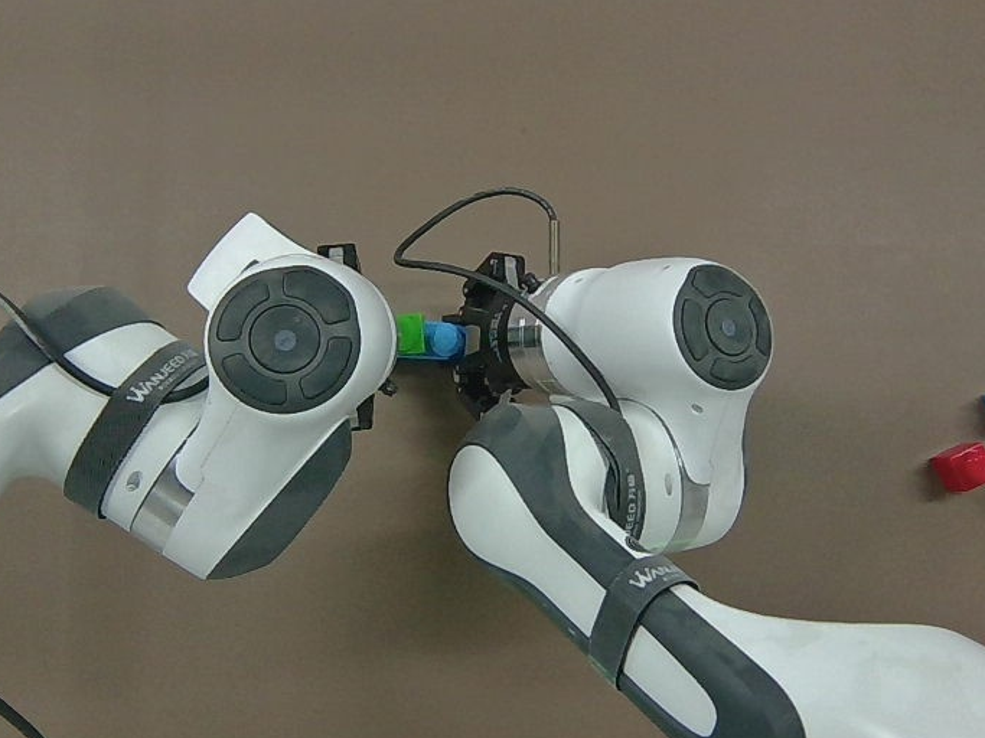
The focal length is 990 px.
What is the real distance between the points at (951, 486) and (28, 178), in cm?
84.5
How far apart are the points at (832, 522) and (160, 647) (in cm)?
57.8
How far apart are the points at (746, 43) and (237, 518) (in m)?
0.641
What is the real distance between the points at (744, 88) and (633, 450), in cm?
46.6
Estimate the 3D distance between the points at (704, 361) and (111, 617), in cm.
57.6
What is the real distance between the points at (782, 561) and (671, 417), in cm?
34.5
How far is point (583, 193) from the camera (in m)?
0.879
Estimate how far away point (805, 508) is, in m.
0.844
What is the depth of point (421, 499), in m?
0.847
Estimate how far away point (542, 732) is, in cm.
82.0
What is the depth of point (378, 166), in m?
0.877
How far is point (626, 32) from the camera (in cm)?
88.8
